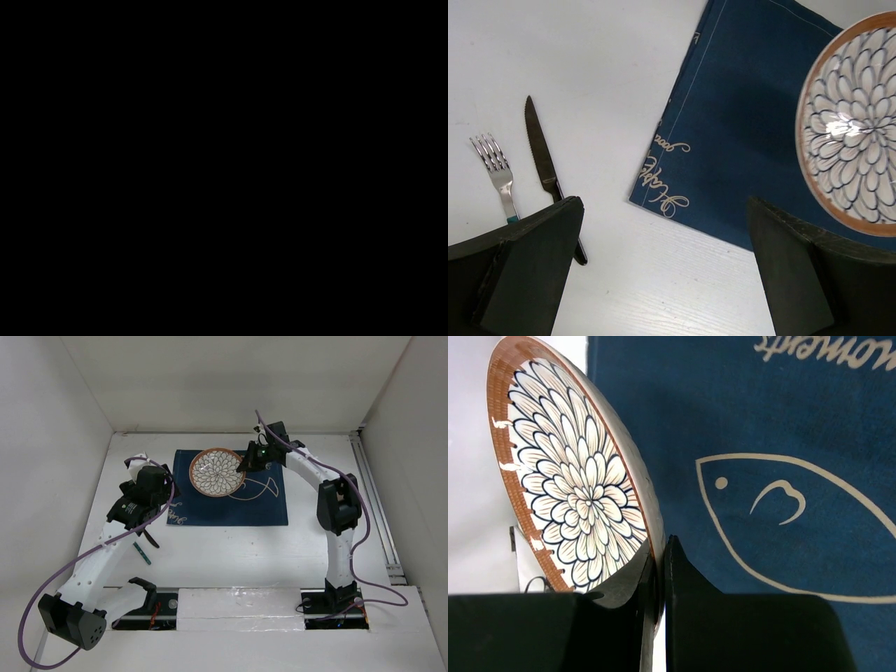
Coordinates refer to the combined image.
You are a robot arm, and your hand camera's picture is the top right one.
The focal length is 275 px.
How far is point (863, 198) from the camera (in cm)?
26.9
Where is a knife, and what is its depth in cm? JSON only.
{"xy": [542, 157], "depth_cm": 33.1}
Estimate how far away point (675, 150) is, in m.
0.361
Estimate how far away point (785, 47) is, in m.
0.401
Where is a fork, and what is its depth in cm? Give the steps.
Pixel: (496, 171)
Endpoints: (491, 180), (510, 171)
Apparent size = sqrt((510 - 491)^2 + (180 - 171)^2) = 21 px
Physical size: about 2.3 cm
Distance = focal length * physical size / apparent size = 275 * 2.3 / 21 = 30.1 cm
